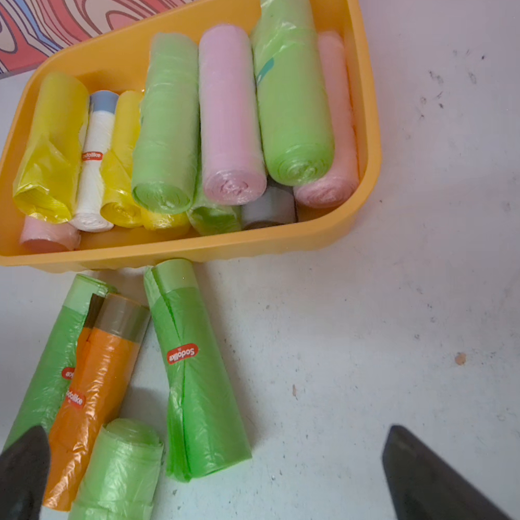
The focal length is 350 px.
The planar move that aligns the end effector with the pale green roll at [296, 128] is 5 cm right and 5 cm up.
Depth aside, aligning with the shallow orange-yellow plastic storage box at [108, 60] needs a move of 13 cm left and 9 cm up.
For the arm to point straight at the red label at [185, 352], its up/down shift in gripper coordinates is 9 cm down.
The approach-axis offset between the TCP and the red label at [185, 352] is 13 cm.
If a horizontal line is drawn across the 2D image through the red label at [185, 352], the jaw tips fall below it.
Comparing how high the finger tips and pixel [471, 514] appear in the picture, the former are higher.
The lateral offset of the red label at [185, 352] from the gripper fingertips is 2 cm left.
